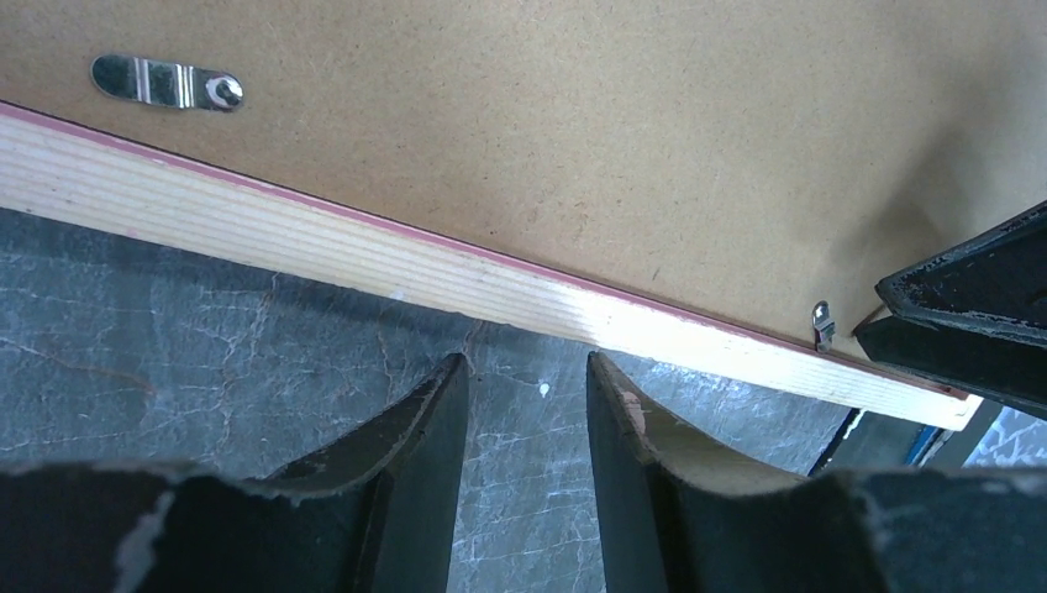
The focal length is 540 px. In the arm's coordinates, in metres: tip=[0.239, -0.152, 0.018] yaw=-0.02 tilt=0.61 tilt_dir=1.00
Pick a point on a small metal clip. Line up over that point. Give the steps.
Small metal clip: pixel (147, 80)
Spot straight below the gripper: (510, 345)
Gap right in the picture ≈ -0.072 m
Gap up in the picture ≈ 0.074 m
Picture right, in the arm's axes = (cos(yaw), sin(yaw)) = (cos(-0.02), sin(-0.02)) = (1.000, -0.020)
Picture up, in the arm's axes = (-sin(yaw), cos(yaw)) = (0.020, 1.000)
Move = gap right × picture right + gap up × picture up = -0.072 × (1.000, -0.020) + 0.074 × (0.020, 1.000) = (-0.071, 0.075) m
Target = tip + move = (0.239, -0.152) + (-0.071, 0.075) = (0.168, -0.077) m
Length of the move = √((-0.071)² + 0.075²) = 0.103 m
Lined up already (within 0.02 m)? 0.103 ≥ 0.02, so no
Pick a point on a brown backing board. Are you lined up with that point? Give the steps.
Brown backing board: pixel (725, 155)
Spot straight below the gripper: (510, 345)
Gap right in the picture ≈ 0.062 m
Gap up in the picture ≈ 0.053 m
Picture right, in the arm's axes = (cos(yaw), sin(yaw)) = (cos(-0.02), sin(-0.02)) = (1.000, -0.020)
Picture up, in the arm's axes = (-sin(yaw), cos(yaw)) = (0.020, 1.000)
Move = gap right × picture right + gap up × picture up = 0.062 × (1.000, -0.020) + 0.053 × (0.020, 1.000) = (0.063, 0.052) m
Target = tip + move = (0.239, -0.152) + (0.063, 0.052) = (0.302, -0.100) m
Length of the move = √(0.063² + 0.052²) = 0.082 m
Lined up (within 0.02 m)? 0.082 ≥ 0.02, so no
